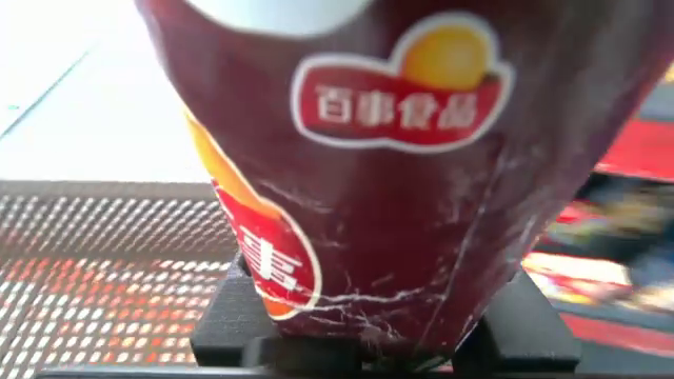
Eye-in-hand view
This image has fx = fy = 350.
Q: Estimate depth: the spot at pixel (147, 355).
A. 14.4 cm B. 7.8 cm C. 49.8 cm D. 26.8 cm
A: D.
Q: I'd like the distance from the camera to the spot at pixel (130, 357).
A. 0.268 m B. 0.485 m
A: A.
